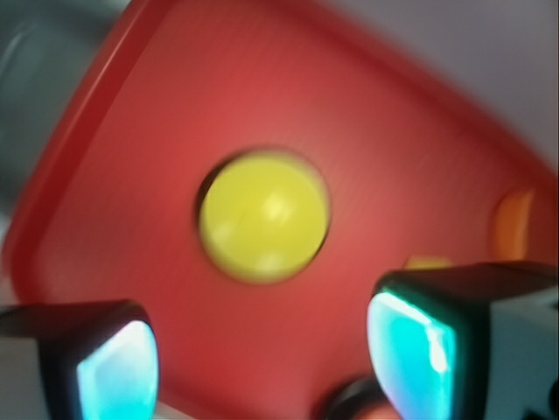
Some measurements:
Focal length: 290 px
Less than 50 centimeters from the camera: is that where the red tray at 115,201 is?
Answer:
Yes
Determine whether the yellow button at 264,216 or point 474,252 is closer to the camera.
Answer:
The yellow button at 264,216
What depth would a depth sensor at the camera report for point 222,227 in centimeters?
Answer:
Approximately 16.5 centimeters
Give me the depth of point 67,262. (Unit: centimeters)
Answer:
Approximately 19.0 centimeters
Guess how far point 62,291 is from the lens. (Unit: centimeters)
Answer:
Approximately 19.0 centimeters
Say the depth of point 136,117. (Unit: centimeters)
Answer:
Approximately 19.1 centimeters
